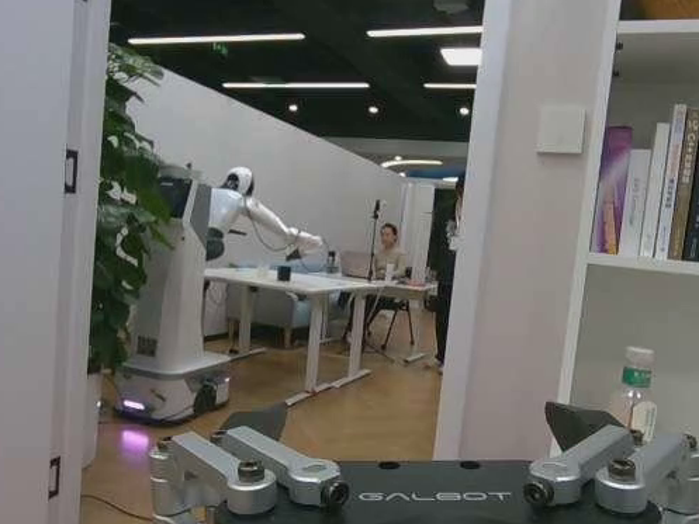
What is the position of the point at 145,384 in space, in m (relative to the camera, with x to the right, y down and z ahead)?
(-1.038, 0.627, 2.861)

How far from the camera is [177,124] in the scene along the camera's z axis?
4554 mm

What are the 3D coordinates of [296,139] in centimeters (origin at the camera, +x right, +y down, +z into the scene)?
(-55.3, -127.7, 588.9)

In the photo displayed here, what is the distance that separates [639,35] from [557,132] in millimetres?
282

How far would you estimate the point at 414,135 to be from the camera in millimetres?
6879

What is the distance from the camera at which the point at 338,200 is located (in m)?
6.627

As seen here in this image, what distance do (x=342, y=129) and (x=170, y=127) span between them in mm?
3139

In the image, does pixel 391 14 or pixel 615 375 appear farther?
pixel 391 14

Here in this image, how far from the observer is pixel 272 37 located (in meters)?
7.023

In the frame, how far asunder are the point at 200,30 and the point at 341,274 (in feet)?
13.740

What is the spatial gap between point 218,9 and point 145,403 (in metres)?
5.927

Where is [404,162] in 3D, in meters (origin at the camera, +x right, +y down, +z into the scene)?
(0.685, -1.236, 6.883)

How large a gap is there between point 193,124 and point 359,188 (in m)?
2.582

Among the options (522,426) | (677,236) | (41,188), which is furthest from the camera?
(41,188)

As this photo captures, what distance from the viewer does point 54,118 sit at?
1560 mm

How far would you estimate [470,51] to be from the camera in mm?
6553

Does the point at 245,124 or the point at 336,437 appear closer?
the point at 336,437

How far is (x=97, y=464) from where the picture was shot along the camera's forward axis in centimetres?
241.6

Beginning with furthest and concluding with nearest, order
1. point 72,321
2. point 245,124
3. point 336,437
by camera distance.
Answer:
1. point 245,124
2. point 336,437
3. point 72,321

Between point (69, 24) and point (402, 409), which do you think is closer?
point (69, 24)

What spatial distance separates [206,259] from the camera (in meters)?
3.070

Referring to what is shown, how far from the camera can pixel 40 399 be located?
160.5cm

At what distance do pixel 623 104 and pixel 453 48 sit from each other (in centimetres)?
630.5
